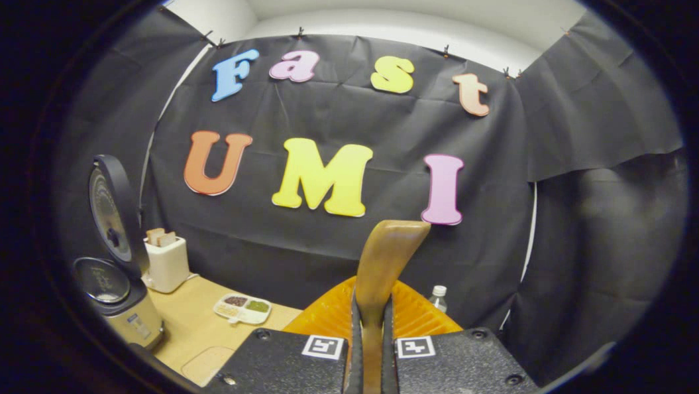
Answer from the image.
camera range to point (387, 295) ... 9.7 cm
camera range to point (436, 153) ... 76.6 cm
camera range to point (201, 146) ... 74.1 cm
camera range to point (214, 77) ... 76.9 cm
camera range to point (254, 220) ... 74.4 cm
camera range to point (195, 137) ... 74.0 cm
